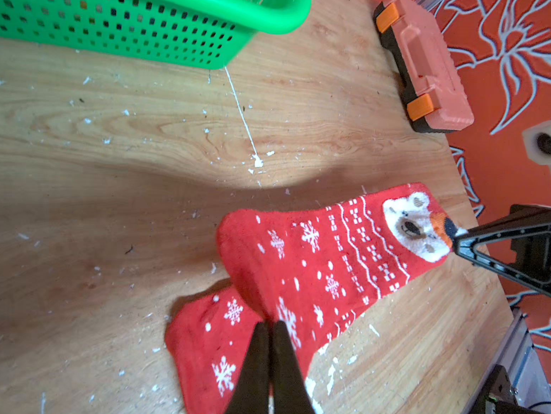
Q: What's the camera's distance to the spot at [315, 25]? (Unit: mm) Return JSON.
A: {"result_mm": 364}
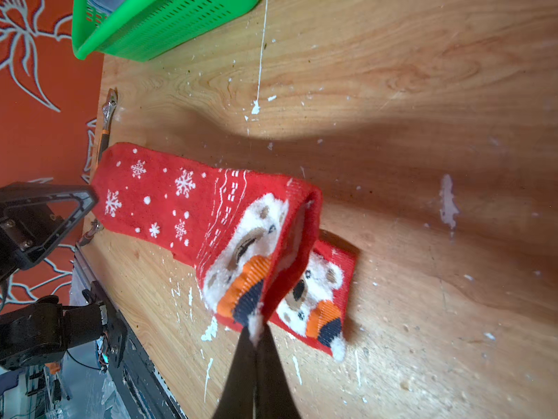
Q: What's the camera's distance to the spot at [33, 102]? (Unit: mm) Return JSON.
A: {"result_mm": 504}
